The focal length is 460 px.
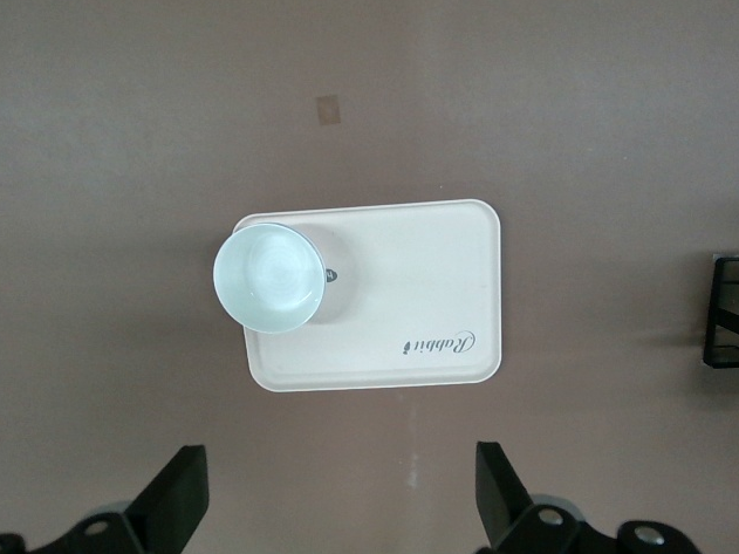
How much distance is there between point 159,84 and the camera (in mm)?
498

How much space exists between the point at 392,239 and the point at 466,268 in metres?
0.09

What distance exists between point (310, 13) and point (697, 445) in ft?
2.25

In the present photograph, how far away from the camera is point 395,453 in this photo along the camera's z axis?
0.59 metres

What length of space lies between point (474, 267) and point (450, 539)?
37.9cm

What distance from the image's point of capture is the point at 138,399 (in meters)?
0.59

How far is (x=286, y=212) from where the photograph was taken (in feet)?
1.71

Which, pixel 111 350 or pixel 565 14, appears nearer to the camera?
pixel 565 14

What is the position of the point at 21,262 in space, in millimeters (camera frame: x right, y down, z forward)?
(-425, -17, 553)

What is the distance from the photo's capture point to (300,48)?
0.48m

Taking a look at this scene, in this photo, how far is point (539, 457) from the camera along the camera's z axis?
576 mm

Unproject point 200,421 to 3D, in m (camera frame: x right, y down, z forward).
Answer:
(-0.220, 0.188, 0.589)

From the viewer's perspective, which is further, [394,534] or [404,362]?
[394,534]

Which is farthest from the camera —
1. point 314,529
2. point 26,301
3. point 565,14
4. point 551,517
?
point 314,529

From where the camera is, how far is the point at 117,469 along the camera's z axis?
613mm

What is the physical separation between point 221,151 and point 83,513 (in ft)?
1.78

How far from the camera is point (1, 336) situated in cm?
57.7

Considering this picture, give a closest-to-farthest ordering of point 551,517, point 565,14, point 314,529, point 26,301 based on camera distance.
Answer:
point 551,517 < point 565,14 < point 26,301 < point 314,529

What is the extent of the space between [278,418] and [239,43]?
443 mm

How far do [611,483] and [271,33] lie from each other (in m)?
0.68

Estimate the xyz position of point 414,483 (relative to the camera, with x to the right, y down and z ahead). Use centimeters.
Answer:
(5.9, 27.2, 59.4)

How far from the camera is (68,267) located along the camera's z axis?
1.808 ft

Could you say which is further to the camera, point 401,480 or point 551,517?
point 401,480
